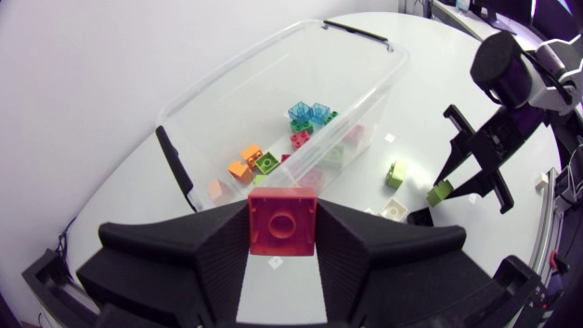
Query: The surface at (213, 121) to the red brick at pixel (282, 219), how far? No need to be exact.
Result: Approx. 23 cm.
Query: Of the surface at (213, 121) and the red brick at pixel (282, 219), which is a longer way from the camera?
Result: The surface at (213, 121).
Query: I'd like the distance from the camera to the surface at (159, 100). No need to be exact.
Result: Approx. 45 cm.
